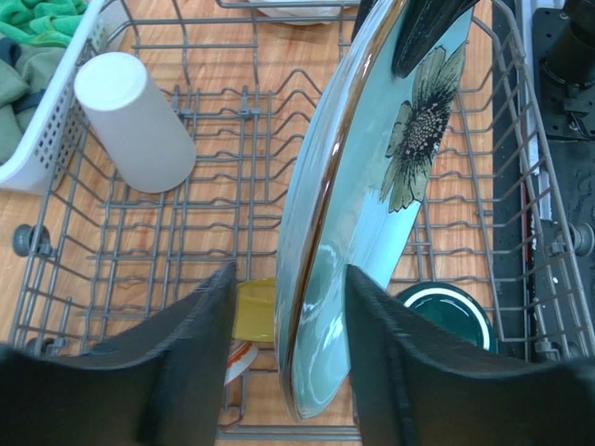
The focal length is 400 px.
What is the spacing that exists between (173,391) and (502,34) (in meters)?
0.600

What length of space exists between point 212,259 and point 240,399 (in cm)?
14.0

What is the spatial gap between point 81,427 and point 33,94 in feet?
1.699

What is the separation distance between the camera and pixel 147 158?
383mm

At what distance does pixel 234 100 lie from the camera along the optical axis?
49.7 centimetres

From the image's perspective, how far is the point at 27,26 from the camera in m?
0.494

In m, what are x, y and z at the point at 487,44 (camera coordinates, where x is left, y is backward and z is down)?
(-0.243, -0.515, -0.228)

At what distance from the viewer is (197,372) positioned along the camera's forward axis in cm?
8.8

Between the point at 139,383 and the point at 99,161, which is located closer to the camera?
the point at 139,383

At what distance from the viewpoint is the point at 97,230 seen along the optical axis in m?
0.435

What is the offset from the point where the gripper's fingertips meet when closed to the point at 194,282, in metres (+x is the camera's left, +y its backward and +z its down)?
(0.103, -0.263, 0.040)

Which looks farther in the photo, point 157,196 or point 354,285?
point 157,196

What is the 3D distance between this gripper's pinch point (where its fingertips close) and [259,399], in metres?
0.262

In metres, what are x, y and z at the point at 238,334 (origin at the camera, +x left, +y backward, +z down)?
(0.039, -0.265, 0.074)

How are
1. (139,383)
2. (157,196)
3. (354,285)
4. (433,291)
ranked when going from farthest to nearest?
(157,196), (433,291), (354,285), (139,383)

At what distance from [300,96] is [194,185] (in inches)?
6.69

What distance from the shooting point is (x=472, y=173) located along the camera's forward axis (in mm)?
446

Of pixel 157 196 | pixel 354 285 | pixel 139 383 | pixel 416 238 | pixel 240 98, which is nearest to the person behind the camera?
pixel 139 383

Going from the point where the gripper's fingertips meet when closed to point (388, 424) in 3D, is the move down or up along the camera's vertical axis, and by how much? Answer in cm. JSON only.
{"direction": "down", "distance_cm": 2.1}

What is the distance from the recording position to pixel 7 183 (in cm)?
35.6

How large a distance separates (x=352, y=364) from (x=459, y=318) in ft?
0.672

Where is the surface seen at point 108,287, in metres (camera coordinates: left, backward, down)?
(0.194, -0.408, 0.066)

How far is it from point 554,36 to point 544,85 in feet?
0.265

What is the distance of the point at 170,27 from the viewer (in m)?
0.548

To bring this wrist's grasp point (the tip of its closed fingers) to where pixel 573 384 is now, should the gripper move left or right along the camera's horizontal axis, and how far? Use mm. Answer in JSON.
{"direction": "right", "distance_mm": 26}

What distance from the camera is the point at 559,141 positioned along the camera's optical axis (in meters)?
0.454

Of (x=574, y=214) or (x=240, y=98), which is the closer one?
(x=574, y=214)
